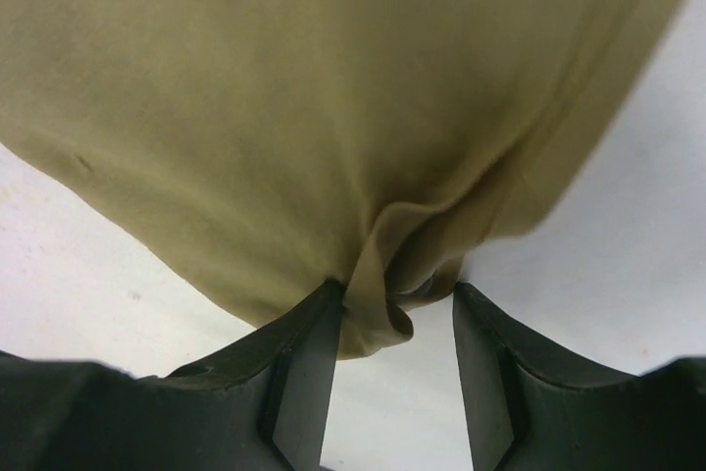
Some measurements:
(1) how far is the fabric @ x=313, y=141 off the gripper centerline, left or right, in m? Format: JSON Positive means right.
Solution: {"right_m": -0.020}
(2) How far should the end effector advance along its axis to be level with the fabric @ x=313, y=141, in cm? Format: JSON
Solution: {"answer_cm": 0.5}
